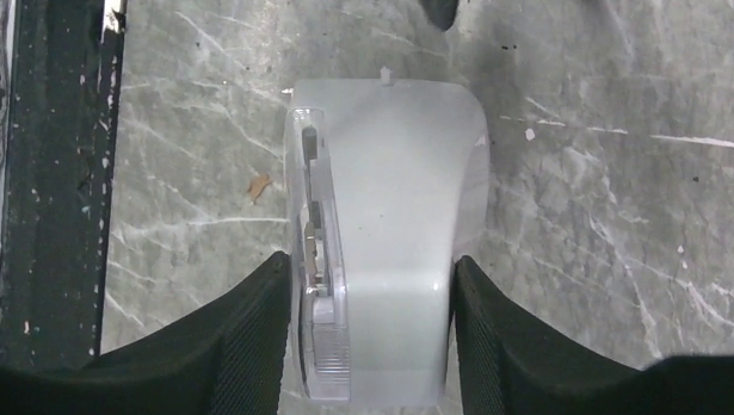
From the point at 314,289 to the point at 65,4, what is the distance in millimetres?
294

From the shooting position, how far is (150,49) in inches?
12.64

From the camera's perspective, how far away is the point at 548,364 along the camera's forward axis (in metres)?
0.072

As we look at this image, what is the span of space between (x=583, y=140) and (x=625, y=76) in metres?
0.047

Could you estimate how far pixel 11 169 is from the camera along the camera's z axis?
1.082 ft

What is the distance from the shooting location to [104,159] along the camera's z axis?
328 millimetres

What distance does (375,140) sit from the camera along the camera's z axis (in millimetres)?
181

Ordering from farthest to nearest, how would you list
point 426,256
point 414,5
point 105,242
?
1. point 105,242
2. point 414,5
3. point 426,256

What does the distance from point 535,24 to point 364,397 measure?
0.850 feet

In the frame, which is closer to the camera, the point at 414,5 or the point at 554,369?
the point at 554,369

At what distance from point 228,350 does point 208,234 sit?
25.6 cm

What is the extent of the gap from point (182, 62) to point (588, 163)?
25.9 cm

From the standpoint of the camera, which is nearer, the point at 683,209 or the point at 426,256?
the point at 426,256

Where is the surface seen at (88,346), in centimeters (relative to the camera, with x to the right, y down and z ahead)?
(-17.7, 8.9, 33.9)

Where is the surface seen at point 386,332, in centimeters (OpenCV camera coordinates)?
(0.5, 3.0, 12.7)

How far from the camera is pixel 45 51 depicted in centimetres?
32.2

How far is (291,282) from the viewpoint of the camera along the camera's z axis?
5.31 inches

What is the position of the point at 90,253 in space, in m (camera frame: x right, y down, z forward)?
(-0.174, 0.029, 0.334)

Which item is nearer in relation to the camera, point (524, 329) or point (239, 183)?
point (524, 329)

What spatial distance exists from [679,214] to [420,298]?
266 mm

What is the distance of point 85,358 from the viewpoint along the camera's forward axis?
1.113ft

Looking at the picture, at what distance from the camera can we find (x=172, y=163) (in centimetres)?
32.7

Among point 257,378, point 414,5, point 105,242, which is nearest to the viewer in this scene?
point 257,378
